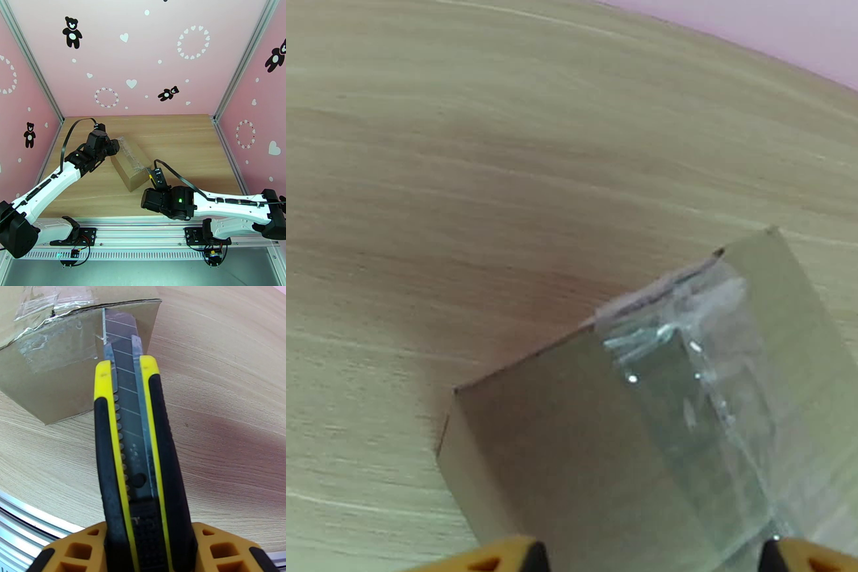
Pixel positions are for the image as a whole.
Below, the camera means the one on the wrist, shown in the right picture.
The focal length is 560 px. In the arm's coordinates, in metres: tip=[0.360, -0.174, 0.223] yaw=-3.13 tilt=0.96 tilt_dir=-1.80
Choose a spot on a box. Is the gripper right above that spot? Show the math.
Box: at (641, 458)
Going straight down, the gripper lands at: (590, 549)
Offset right in the image ≈ 0.014 m
Offset up in the image ≈ 0.026 m
Image right, in the arm's axes = (cos(yaw), sin(yaw)) = (cos(-3.13), sin(-3.13)) = (-1.000, -0.012)
Image up, in the arm's axes = (-sin(yaw), cos(yaw)) = (0.012, -1.000)
Move = offset right · image right + offset up · image up = 0.014 · (-1.000, -0.012) + 0.026 · (0.012, -1.000) = (-0.014, -0.026) m
Target = tip + move = (0.360, -0.174) + (-0.014, -0.026) = (0.346, -0.200) m
Length of the move = √((-0.014)² + (-0.026)²) = 0.030 m
Lined up (within 0.02 m)? 0.030 ≥ 0.02, so no
